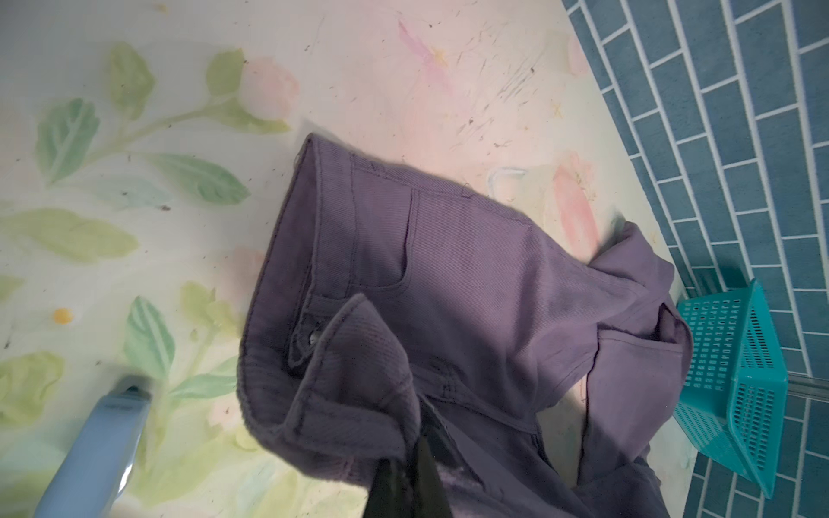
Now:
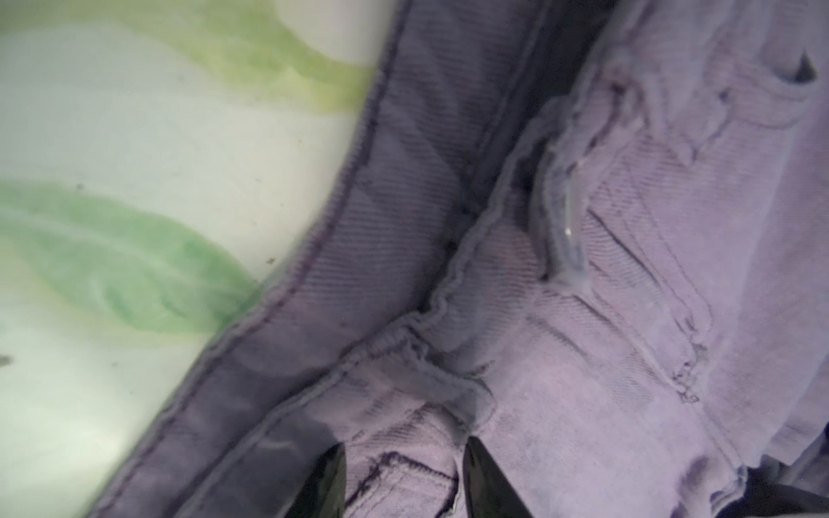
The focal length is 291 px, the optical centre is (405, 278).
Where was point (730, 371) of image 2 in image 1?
[493, 225]
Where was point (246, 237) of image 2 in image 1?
[240, 161]
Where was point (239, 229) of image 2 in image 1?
[237, 158]
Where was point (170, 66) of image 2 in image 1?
[216, 114]
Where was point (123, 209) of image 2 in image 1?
[203, 152]
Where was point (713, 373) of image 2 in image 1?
[484, 227]
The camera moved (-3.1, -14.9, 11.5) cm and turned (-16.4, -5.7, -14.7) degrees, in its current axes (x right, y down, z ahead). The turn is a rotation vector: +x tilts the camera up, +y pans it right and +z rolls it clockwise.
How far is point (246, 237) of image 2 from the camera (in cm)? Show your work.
Match in image 1: (240, 161)
Lens distortion: small
Without the rotation = (240, 161) rotated by (16.4, 5.7, 14.7) degrees = (299, 15)
Disparity in y = 15 - 237 = -222 px
Pixels from centre = 15 - 278 = -263 px
Depth = (focal length × move down - pixels from centre × move ahead) / disparity = (291 × (-14.9) - (-263) × 11.5) / (-222) = (-4335.9 - (-3024.5)) / (-222) = -1311.4 / (-222) = 5.9 cm
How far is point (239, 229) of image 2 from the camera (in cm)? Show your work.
Match in image 1: (237, 158)
Lens distortion: small
Without the rotation = (237, 158) rotated by (16.4, 5.7, 14.7) degrees = (296, 10)
Disparity in y = 10 - 229 = -219 px
Pixels from centre = 10 - 278 = -268 px
Depth = (focal length × move down - pixels from centre × move ahead) / disparity = (291 × (-14.9) - (-268) × 11.5) / (-219) = (-4335.9 - (-3082)) / (-219) = -1253.9 / (-219) = 5.7 cm
